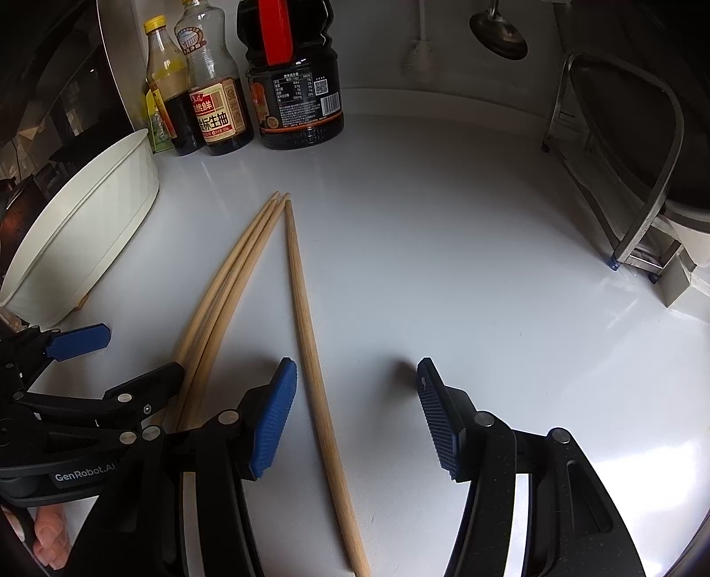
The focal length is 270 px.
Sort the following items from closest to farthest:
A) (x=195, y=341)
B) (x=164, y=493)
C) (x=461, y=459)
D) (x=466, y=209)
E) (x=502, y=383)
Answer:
(x=164, y=493), (x=461, y=459), (x=502, y=383), (x=195, y=341), (x=466, y=209)

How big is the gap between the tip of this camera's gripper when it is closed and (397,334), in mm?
29

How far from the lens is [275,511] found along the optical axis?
0.092 m

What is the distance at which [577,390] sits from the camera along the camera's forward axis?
109 mm

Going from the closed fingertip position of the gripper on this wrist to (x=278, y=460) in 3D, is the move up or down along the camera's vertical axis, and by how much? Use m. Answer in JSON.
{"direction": "down", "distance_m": 0.036}

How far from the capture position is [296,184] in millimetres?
218

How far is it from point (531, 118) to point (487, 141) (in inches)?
3.88

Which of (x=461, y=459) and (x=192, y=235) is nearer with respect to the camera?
(x=461, y=459)

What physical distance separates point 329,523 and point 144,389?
4.05 inches

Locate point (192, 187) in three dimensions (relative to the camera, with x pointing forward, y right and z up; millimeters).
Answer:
(243, -182, 127)

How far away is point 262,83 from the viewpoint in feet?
0.635

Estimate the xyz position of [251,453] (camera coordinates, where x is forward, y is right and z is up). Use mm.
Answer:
(66, -30, -43)

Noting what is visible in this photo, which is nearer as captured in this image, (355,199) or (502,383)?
(502,383)

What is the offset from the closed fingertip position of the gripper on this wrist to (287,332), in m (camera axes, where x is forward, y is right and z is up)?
(0.013, -0.038, 0.021)

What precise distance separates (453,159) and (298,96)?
0.166 meters

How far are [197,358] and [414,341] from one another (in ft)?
0.389

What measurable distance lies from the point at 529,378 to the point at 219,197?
0.281m

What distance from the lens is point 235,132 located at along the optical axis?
0.862ft

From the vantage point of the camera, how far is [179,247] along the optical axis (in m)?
0.189

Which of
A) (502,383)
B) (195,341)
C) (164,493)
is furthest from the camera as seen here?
(195,341)

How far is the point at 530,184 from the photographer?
21.0cm

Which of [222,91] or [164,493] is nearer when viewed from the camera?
[164,493]

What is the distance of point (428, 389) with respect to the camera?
101mm

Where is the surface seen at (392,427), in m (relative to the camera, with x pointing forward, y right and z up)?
(0.112, 0.016, -0.056)

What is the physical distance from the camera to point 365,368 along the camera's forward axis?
129mm

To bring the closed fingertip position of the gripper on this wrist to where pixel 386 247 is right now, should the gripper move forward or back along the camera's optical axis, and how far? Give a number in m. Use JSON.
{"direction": "forward", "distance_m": 0.040}

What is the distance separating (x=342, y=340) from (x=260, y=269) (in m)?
0.074
